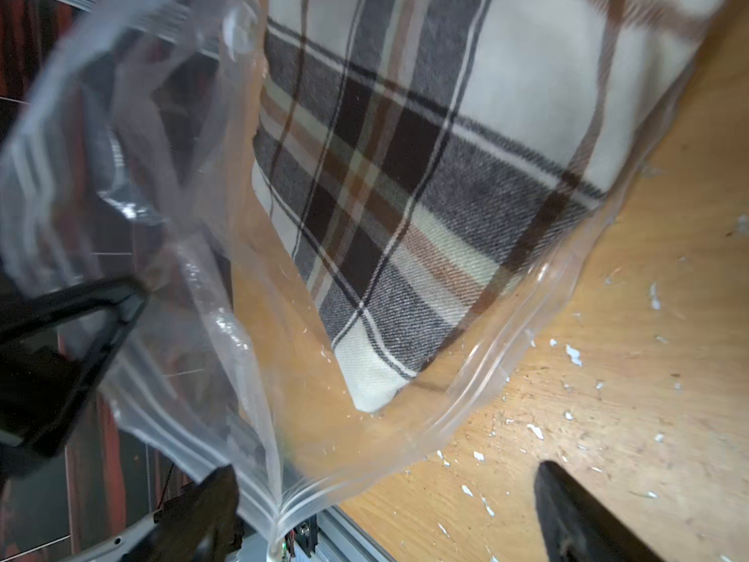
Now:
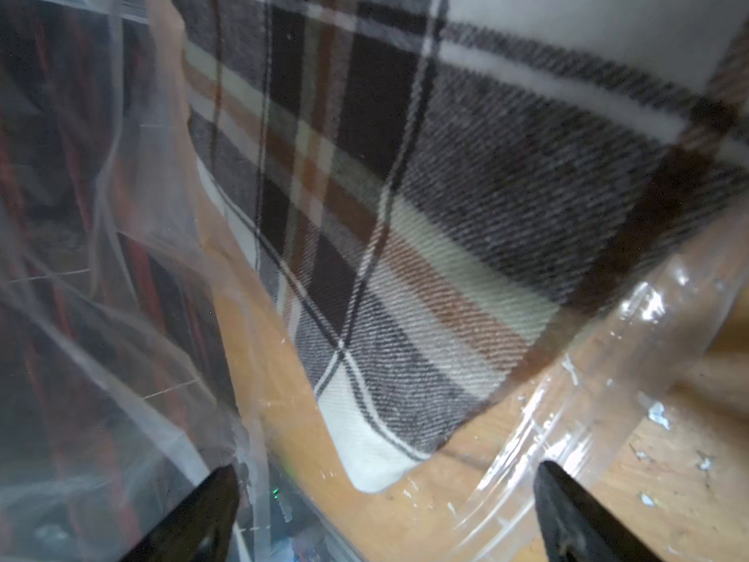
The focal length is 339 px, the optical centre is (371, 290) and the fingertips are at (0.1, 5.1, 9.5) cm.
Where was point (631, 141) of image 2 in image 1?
[536, 185]
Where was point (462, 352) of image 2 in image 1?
[445, 296]
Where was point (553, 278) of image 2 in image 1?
[497, 250]
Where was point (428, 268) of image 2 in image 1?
[431, 246]
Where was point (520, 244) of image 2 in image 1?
[482, 231]
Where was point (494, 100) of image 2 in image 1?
[477, 157]
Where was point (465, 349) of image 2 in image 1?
[447, 294]
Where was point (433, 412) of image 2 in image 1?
[423, 339]
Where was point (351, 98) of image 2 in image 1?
[395, 143]
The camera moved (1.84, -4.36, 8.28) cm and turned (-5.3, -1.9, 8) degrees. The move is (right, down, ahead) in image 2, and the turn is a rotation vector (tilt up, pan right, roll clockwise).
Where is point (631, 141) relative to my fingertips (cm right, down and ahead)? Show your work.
Same point in image 1: (536, 185)
Lens distortion: small
Without the rotation = (536, 185) rotated by (5.3, 1.9, -8) degrees = (537, 123)
Disparity in x = 537 - 631 = -94 px
Pixels from centre = 537 - 371 = 166 px
Depth = (focal length * move right - pixels from centre * move ahead) / disparity = (339 * 1.84 - 166 * 8.28) / (-94) = (623.76 - 1374.48) / (-94) = -750.72 / (-94) = 8.0 cm
Right of the camera ~ 6.1 cm
Down from the camera ~ -3.3 cm
From the fingertips = (right, down, depth) - fingertips = (6.1, -3.3, 8.0) - (0.1, 5.1, 9.5) = (6.0, -8.4, -1.5) cm
Between the fingers? no
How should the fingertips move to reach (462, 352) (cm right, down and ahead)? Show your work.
Same point in image 1: (445, 296)
Lens distortion: small
Without the rotation = (445, 296) rotated by (5.3, 1.9, -8) degrees = (455, 253)
Disparity in y = 253 - 352 = -99 px
Pixels from centre = 253 - 290 = -37 px
Depth = (focal length * move down - pixels from centre * move ahead) / disparity = (339 * (-4.36) - (-37) * 8.28) / (-99) = (-1478.04 - (-306.36)) / (-99) = -1171.68 / (-99) = 11.8 cm
Right of the camera ~ 3.2 cm
Down from the camera ~ 2.0 cm
From the fingertips = (right, down, depth) - fingertips = (3.2, 2.0, 11.8) - (0.1, 5.1, 9.5) = (3.1, -3.1, 2.3) cm
Between the fingers? no
